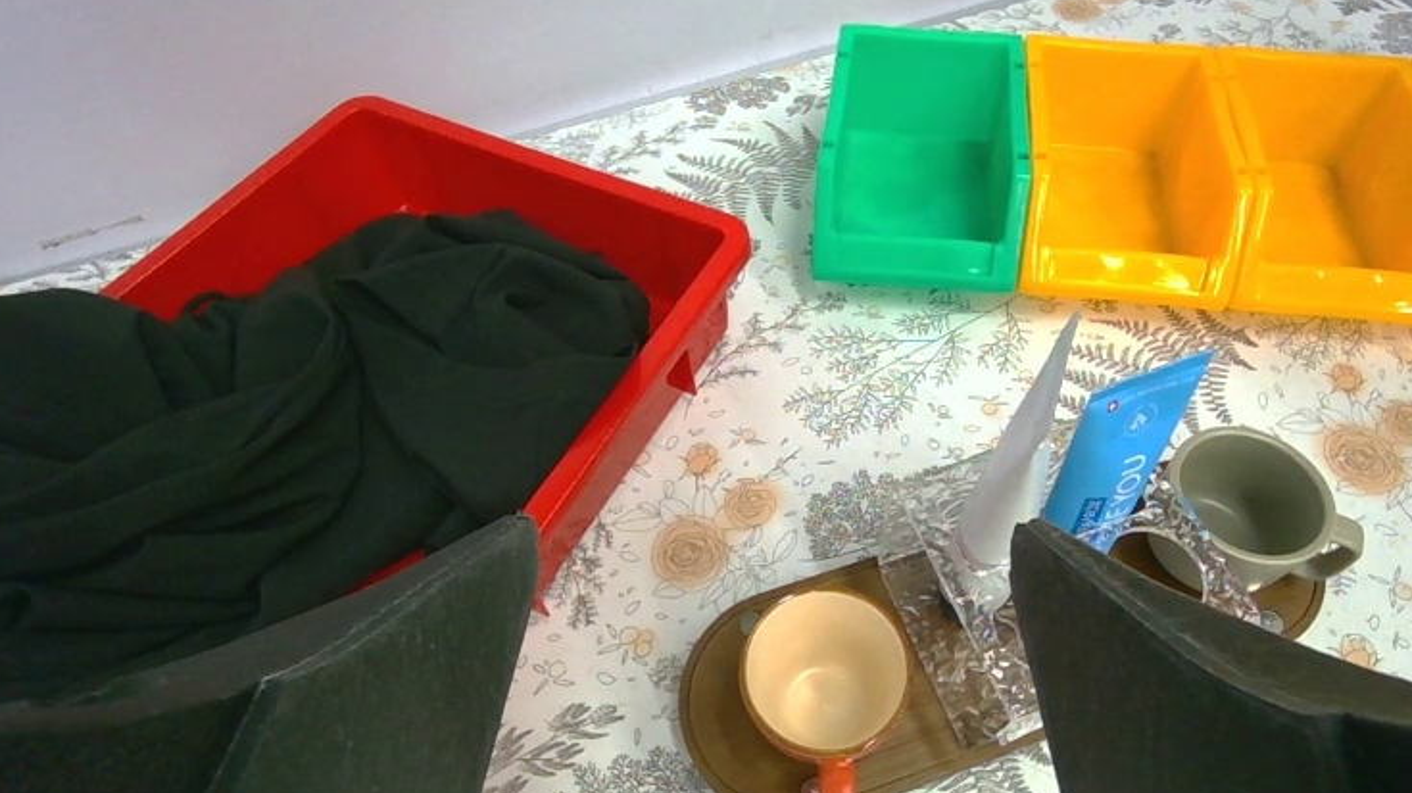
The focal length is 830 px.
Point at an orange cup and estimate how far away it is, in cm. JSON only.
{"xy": [827, 646], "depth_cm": 31.6}
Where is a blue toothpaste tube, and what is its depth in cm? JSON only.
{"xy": [1138, 409], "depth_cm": 26.8}
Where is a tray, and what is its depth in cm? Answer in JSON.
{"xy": [746, 770], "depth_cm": 33.5}
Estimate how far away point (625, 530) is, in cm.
42.9
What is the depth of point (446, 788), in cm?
11.0
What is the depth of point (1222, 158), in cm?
47.1
